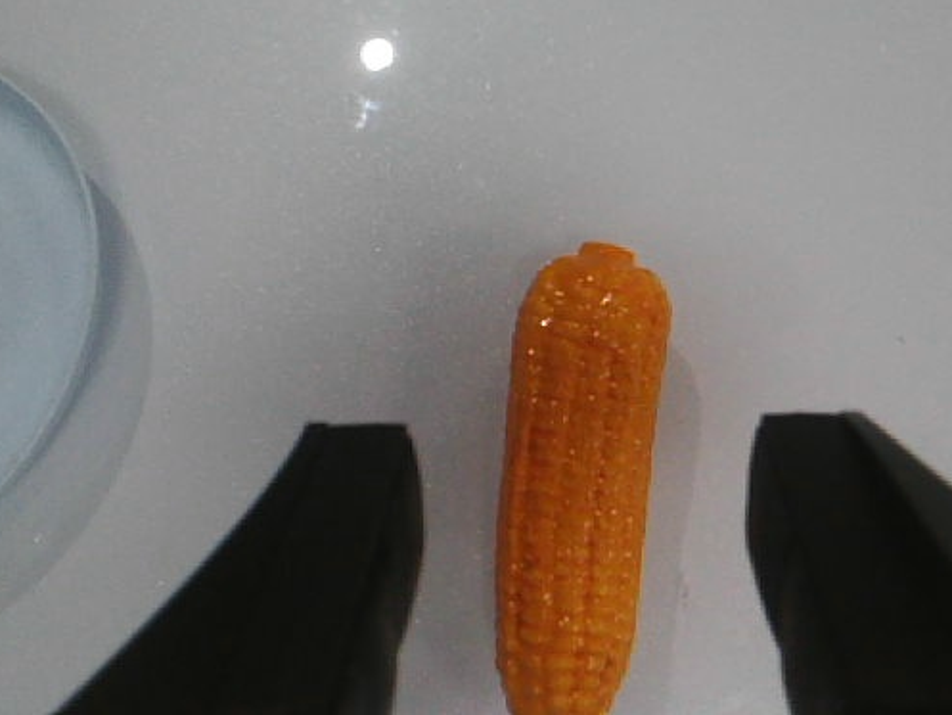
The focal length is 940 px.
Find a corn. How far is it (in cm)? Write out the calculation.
Location: (581, 466)
Edges: (502, 472), (650, 488)
Apparent size = √((650 − 502)² + (488 − 472)²) = 149 px
True size ≈ 4.1 cm
Distance from the camera = focal length × true size ÷ apparent size = 940 × 4.1 ÷ 149 = 25.9 cm
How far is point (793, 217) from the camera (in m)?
0.315
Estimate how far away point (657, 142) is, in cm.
32.4
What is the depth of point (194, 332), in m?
0.307
